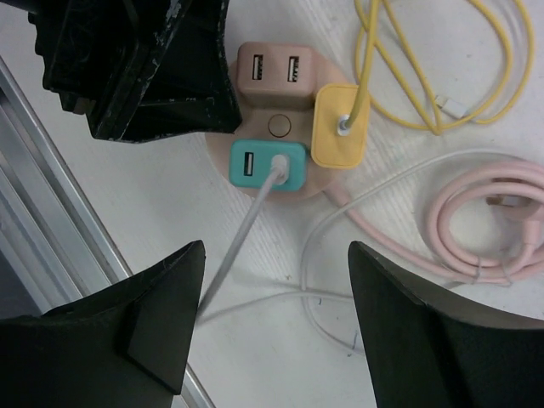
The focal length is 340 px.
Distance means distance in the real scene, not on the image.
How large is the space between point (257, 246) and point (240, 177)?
95 mm

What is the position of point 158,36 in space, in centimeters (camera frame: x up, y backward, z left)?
(6.0, -11.6, 4.2)

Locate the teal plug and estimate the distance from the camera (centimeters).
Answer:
(265, 166), 17.7 centimeters

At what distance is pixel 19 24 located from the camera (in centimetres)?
24.9

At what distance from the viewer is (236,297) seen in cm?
27.3

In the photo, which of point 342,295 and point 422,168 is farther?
point 342,295

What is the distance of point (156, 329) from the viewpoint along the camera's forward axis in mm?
92

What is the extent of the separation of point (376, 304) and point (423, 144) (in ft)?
0.551

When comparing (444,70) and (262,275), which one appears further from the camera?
(262,275)

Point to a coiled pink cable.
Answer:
(493, 221)

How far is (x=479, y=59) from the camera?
224 millimetres

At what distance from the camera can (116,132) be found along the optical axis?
0.469ft

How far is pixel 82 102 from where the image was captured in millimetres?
135

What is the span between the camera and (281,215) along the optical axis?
0.257m

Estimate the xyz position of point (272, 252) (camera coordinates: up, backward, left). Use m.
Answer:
(-0.034, -0.263, 0.005)

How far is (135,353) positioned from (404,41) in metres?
0.240

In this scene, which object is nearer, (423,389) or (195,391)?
(423,389)

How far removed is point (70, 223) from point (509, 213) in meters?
0.338

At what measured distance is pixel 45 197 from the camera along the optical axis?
0.270 meters

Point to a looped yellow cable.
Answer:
(417, 69)
